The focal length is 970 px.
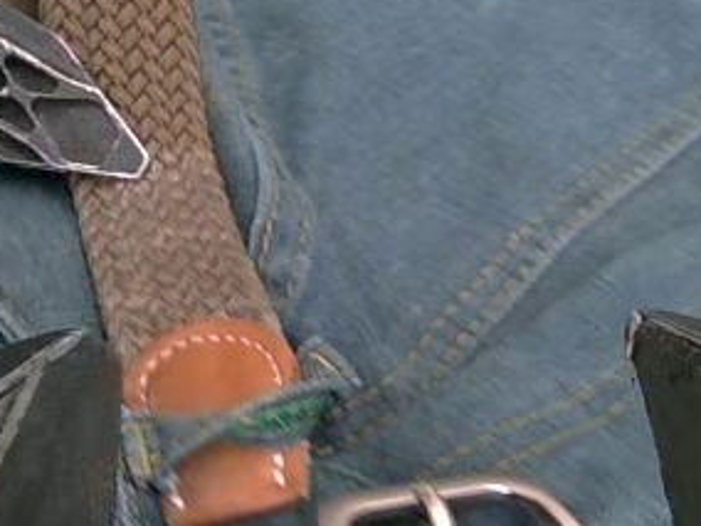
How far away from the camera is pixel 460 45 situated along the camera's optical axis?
0.269 meters

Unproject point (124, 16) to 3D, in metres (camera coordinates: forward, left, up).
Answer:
(0.220, 0.051, 0.056)

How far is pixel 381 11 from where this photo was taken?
0.911 ft

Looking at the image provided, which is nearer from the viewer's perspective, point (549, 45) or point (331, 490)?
point (331, 490)

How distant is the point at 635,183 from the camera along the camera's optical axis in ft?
0.772

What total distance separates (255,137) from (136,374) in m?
0.079

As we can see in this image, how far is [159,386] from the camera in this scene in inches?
6.83

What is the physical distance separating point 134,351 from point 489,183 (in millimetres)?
98

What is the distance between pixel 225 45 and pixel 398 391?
0.117 meters

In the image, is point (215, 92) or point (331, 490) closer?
point (331, 490)

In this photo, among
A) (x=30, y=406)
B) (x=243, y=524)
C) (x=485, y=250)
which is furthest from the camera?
(x=485, y=250)

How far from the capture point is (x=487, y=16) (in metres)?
0.279

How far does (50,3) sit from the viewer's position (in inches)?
8.41

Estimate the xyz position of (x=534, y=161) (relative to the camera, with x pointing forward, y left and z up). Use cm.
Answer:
(23.9, -4.5, 2.5)

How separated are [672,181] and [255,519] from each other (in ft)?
0.442

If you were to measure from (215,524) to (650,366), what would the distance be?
3.34 inches

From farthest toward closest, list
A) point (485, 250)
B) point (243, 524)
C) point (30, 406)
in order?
point (485, 250) → point (243, 524) → point (30, 406)

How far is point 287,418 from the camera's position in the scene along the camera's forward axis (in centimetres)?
17.1

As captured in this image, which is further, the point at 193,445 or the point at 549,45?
the point at 549,45

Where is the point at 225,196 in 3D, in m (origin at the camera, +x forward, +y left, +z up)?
(0.209, 0.027, 0.015)

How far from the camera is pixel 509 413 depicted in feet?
0.610

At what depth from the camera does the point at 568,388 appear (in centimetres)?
19.1

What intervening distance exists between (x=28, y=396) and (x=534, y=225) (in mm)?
165
